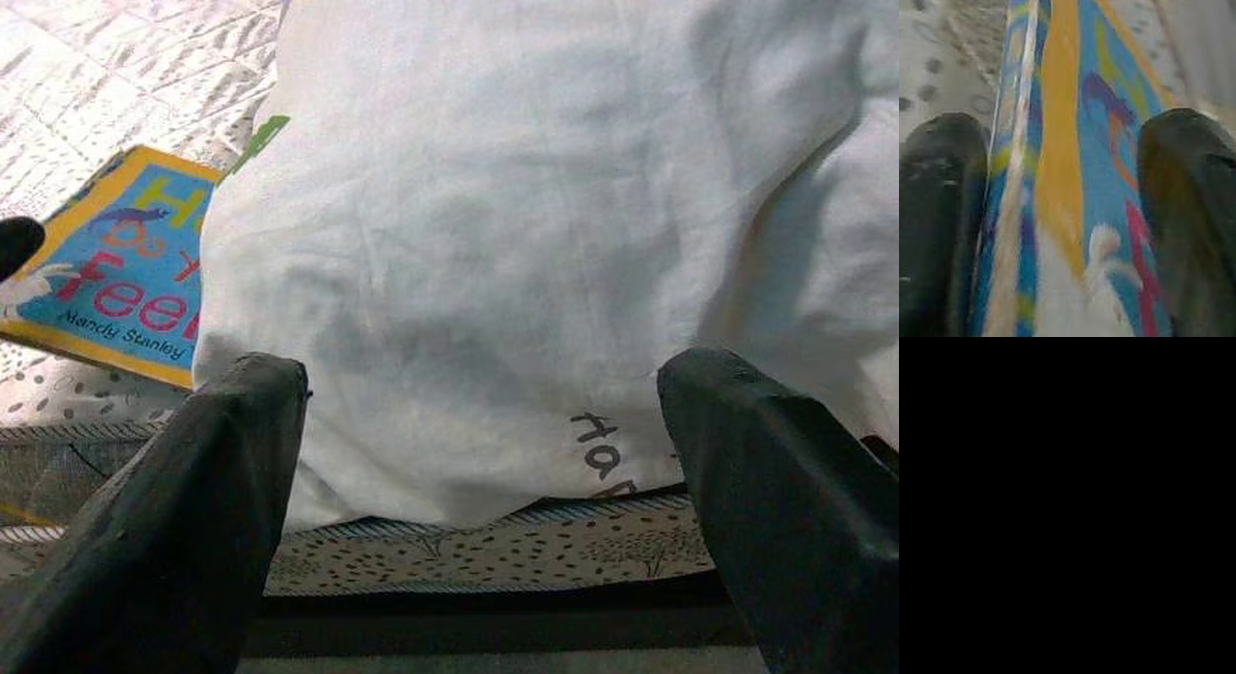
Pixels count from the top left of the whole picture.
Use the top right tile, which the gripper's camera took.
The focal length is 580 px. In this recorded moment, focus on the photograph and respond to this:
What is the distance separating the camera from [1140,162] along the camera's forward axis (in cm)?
10.2

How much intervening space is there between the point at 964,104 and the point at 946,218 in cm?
13.1

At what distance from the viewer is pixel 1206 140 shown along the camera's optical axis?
8.6 centimetres

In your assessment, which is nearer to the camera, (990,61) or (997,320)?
(997,320)

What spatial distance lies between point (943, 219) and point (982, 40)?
165 millimetres

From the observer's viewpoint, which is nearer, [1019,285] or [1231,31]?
[1019,285]

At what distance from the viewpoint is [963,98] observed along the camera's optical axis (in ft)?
0.637

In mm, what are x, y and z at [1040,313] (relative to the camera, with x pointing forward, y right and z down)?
(79, -4, 19)

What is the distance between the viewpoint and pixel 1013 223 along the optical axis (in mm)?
82

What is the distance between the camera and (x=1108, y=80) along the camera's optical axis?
0.593 ft

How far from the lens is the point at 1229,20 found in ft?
0.970

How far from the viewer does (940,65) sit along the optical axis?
0.196 meters

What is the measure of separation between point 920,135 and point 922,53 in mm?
119

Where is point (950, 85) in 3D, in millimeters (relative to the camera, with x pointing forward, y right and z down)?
(194, -40, -28)

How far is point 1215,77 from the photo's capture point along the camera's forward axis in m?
0.300

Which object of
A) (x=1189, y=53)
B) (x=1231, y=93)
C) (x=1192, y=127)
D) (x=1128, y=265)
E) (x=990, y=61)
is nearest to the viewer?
(x=1192, y=127)

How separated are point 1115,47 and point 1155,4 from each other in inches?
6.58
